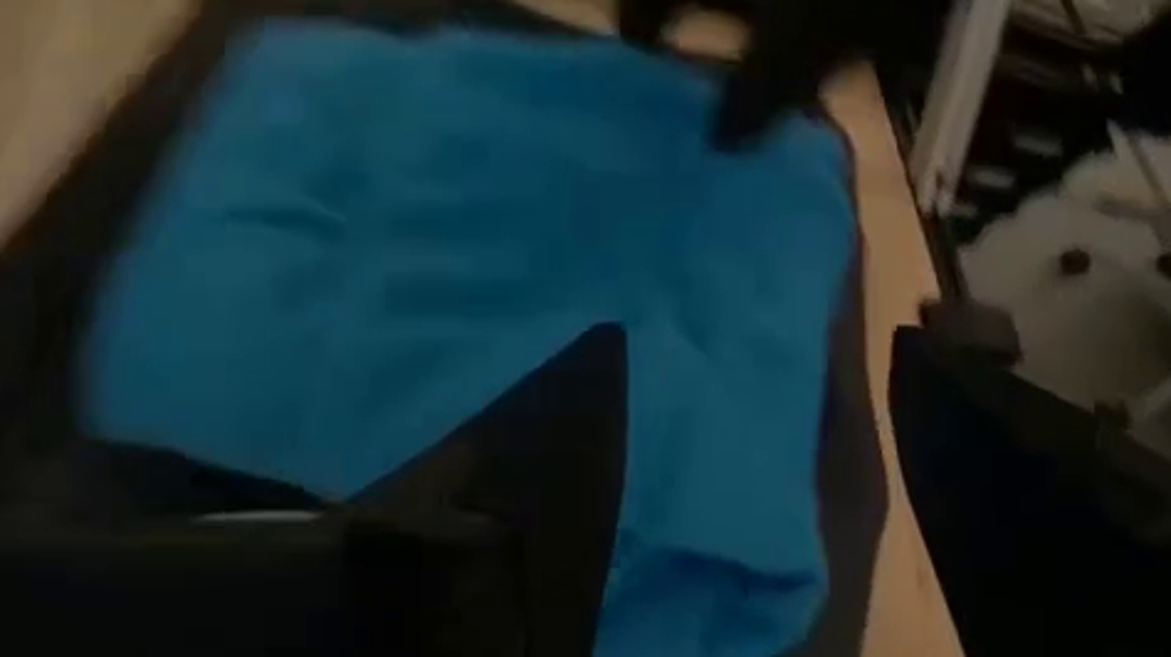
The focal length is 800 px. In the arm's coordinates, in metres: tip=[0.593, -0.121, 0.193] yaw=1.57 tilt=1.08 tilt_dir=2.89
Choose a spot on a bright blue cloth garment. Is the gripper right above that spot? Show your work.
Bright blue cloth garment: at (448, 196)
Spot straight below the gripper: (490, 637)
Error right in the image ≈ -0.046 m
Error up in the image ≈ 0.081 m
Image right, in the arm's axes = (cos(yaw), sin(yaw)) = (cos(1.57), sin(1.57)) = (0.001, 1.000)
Image up, in the arm's axes = (-sin(yaw), cos(yaw)) = (-1.000, 0.001)
Move = error right * image right + error up * image up = -0.046 * (0.001, 1.000) + 0.081 * (-1.000, 0.001) = (-0.081, -0.046) m
Goal = tip + move = (0.593, -0.121) + (-0.081, -0.046) = (0.512, -0.167) m
Length of the move = sqrt((-0.081)^2 + (-0.046)^2) = 0.093 m
Lined up (within 0.02 m)? 0.093 >= 0.02, so no
